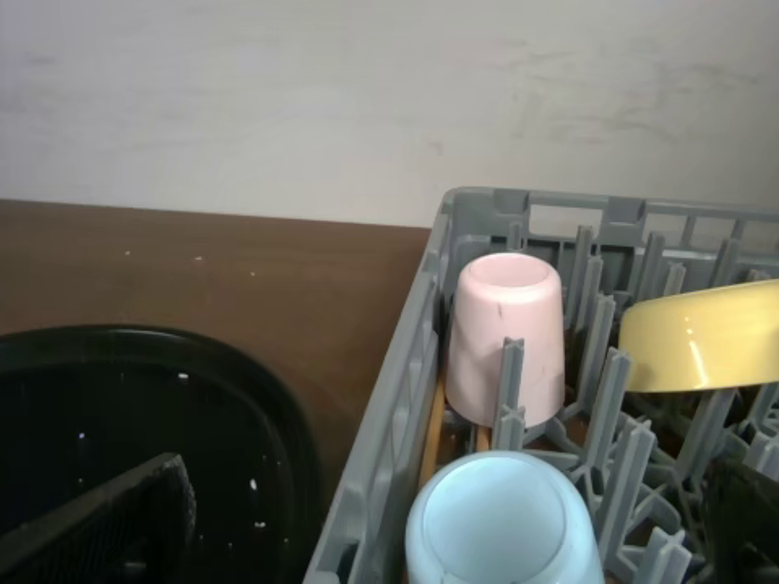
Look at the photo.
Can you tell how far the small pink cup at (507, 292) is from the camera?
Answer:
28.2 centimetres.
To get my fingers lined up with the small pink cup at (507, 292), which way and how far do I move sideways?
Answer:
3.4 centimetres to the right.
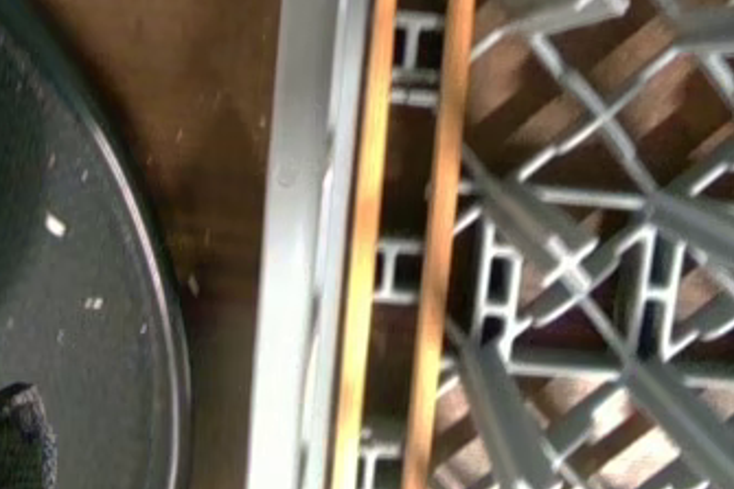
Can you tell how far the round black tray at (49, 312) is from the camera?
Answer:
23.1 centimetres.
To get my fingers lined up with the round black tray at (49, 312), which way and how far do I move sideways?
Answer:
11.0 centimetres to the left.
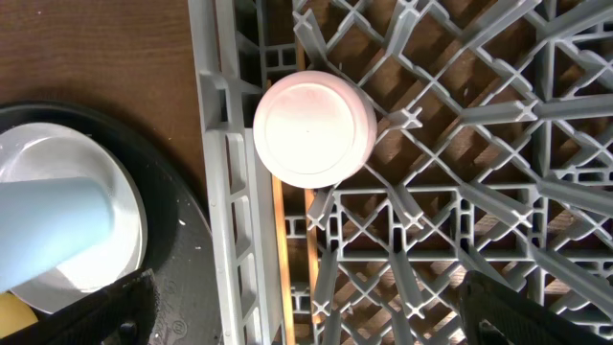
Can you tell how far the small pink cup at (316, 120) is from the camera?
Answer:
15.1 centimetres.
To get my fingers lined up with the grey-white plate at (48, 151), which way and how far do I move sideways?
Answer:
25.0 centimetres to the left.
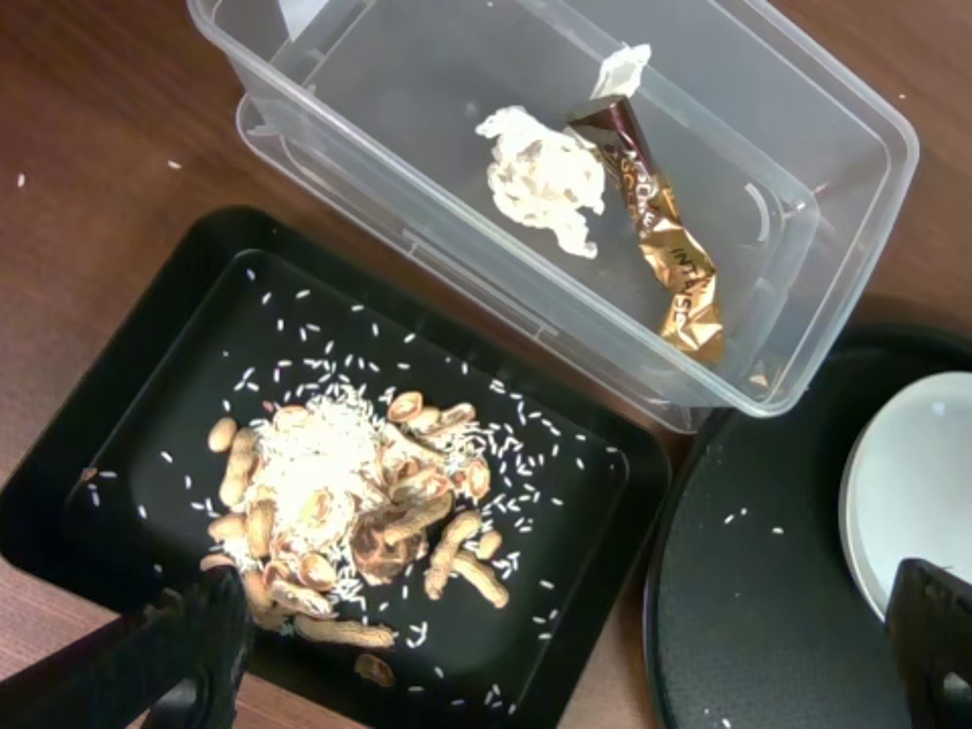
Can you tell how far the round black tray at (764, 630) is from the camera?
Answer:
39.6 centimetres.
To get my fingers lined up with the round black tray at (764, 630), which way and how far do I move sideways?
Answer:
11.5 centimetres to the right.
